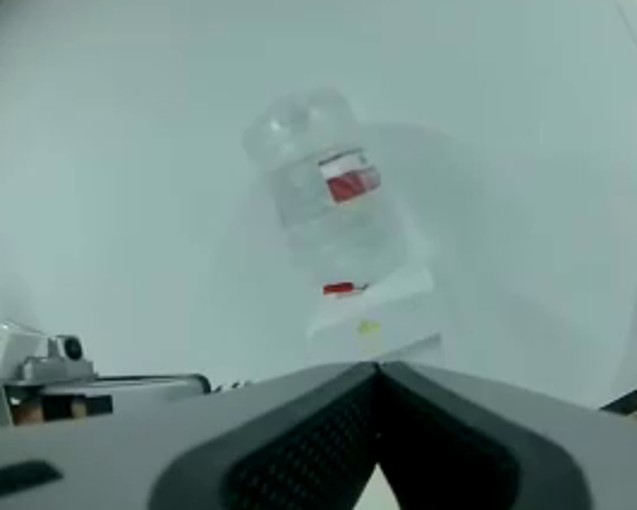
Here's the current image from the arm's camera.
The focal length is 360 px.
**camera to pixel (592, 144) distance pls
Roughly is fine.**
0.82 metres.

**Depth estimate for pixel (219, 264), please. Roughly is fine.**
1.21 metres.

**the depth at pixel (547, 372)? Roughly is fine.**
1.00 metres.

